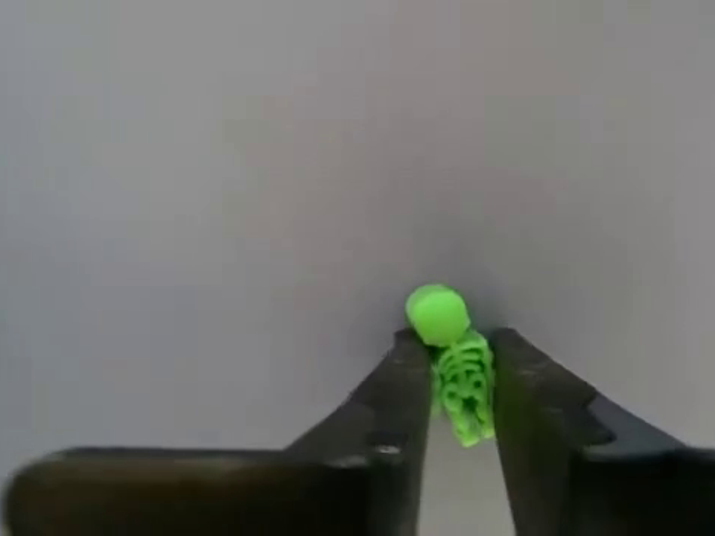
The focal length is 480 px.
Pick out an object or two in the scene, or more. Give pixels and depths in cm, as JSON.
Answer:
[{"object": "bright green skeleton trinket", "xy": [464, 390], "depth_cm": 9.3}]

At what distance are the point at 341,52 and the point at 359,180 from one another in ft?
0.08

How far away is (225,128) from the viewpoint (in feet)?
0.34

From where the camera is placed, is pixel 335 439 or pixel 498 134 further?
pixel 498 134

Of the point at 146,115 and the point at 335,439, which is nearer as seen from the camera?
the point at 335,439

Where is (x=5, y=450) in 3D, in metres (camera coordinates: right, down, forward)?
(-0.082, 0.043, 0.118)

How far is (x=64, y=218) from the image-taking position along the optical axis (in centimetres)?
10.8

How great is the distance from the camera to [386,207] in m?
0.10

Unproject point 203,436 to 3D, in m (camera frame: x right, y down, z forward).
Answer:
(-0.035, 0.039, 0.113)

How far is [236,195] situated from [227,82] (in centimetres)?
2.3

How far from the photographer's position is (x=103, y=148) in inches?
4.14

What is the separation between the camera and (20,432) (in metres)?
0.12

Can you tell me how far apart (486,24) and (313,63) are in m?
0.04

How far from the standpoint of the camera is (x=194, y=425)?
11.3cm

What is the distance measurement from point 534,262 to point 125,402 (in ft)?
0.32

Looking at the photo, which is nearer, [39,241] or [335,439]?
[335,439]

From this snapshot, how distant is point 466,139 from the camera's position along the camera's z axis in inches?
3.84

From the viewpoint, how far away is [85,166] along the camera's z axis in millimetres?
106
